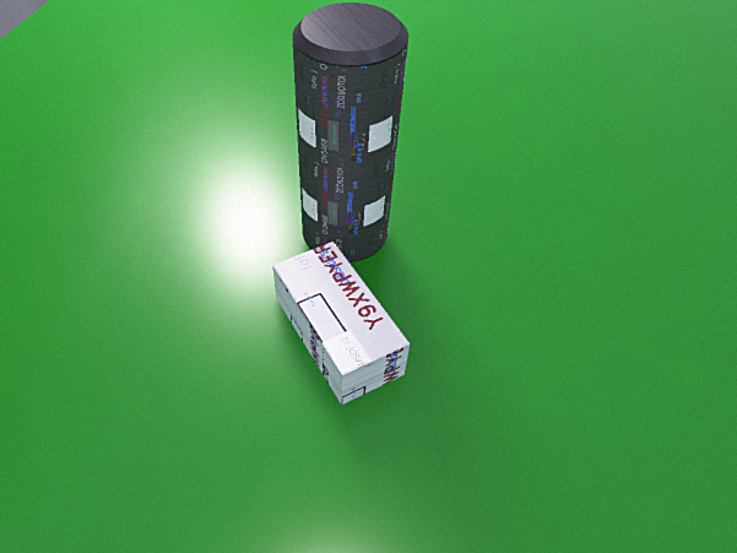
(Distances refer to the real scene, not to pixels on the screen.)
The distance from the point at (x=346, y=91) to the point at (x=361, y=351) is 11.9 centimeters.
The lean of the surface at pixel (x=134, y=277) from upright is 90 deg.
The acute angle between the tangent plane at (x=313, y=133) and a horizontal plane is 90 deg.
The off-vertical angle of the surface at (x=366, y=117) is 0 deg.
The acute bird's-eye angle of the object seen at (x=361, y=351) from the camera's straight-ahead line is 34 deg.
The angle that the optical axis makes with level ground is 49 deg.
